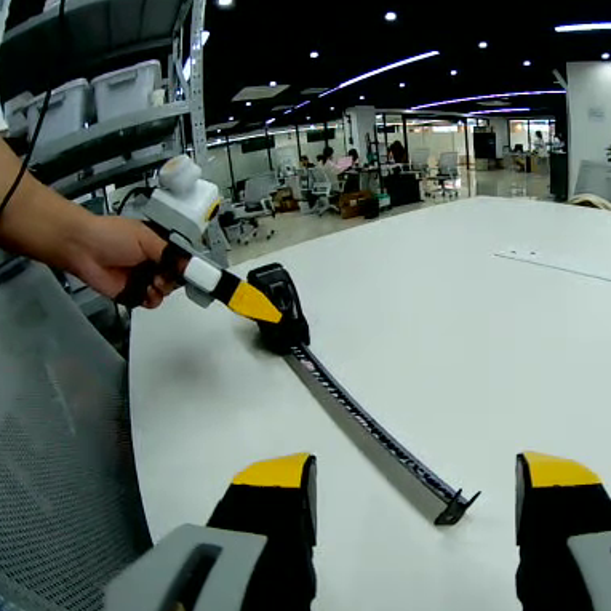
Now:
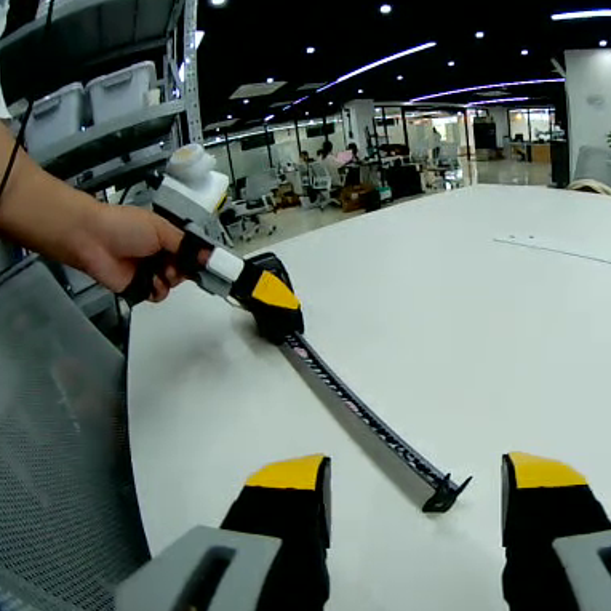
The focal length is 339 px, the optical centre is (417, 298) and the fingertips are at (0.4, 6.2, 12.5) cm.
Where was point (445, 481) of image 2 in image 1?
[456, 496]
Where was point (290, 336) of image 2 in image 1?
[296, 348]
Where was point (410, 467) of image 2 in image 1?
[420, 482]
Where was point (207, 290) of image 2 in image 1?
[191, 299]
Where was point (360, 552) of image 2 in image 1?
[371, 564]
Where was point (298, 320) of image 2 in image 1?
[303, 332]
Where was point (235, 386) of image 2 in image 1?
[240, 394]
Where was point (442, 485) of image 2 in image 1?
[453, 500]
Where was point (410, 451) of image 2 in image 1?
[420, 466]
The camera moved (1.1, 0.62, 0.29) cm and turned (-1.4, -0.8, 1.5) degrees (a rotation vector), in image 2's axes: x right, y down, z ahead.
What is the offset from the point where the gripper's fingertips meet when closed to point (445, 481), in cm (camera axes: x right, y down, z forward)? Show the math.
In image 1: (456, 496)
Lens distortion: too large to triangulate
Estimated depth ≈ 14.9 cm
Right of the camera ≈ 1.4 cm
Down from the camera ≈ 9.0 cm
From the fingertips = (right, down, depth) − fingertips = (1.4, 9.0, 14.9) − (0.4, 6.2, 12.5) = (1.0, 2.8, 2.4) cm
Would closing now pinch that exact spot? no
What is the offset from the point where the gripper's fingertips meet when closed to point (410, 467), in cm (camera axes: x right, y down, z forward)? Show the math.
In image 1: (420, 482)
Lens distortion: too large to triangulate
Estimated depth ≈ 17.3 cm
Right of the camera ≈ -0.4 cm
Down from the camera ≈ 9.5 cm
From the fingertips = (right, down, depth) − fingertips = (-0.4, 9.5, 17.3) − (0.4, 6.2, 12.5) = (-0.8, 3.3, 4.8) cm
Would closing now pinch that exact spot? no
